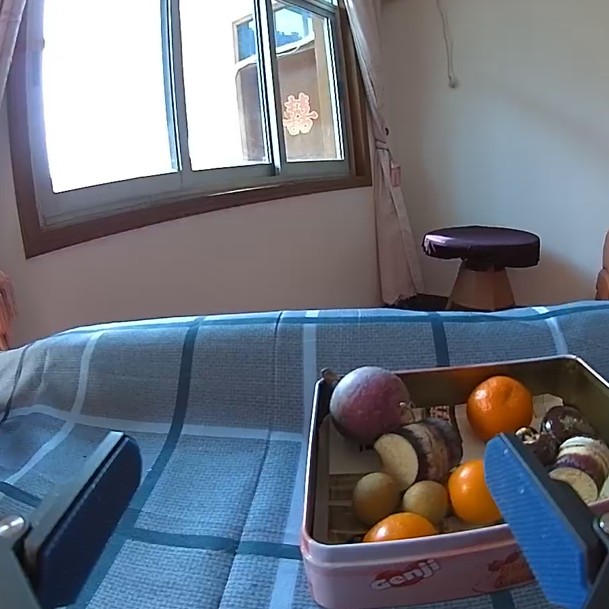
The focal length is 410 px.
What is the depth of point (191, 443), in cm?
29.3
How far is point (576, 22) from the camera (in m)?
1.511
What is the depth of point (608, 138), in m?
1.690
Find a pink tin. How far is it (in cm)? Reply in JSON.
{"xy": [475, 561], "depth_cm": 14.3}
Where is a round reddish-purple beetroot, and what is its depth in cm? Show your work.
Position in the image: (369, 400)
Opposite edges: (335, 420), (404, 383)
Apparent span = sqrt((404 - 335)^2 + (420 - 383)^2) = 78 px
True span ≈ 4.7 cm
Distance = focal length * true span / apparent span = 410 * 4.7 / 78 = 24.7 cm
